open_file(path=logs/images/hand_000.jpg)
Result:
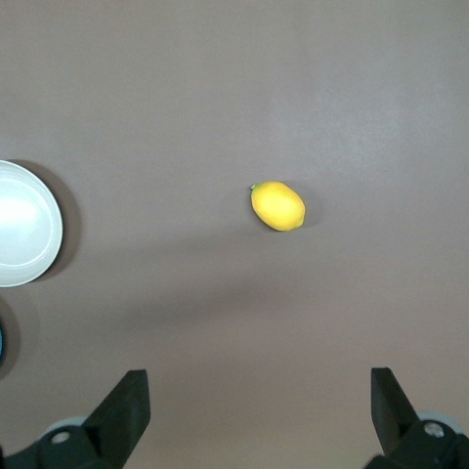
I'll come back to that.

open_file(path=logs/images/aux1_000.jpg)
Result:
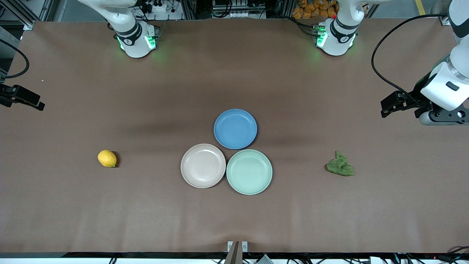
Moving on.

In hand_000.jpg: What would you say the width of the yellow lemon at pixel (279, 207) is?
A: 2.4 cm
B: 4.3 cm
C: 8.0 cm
C
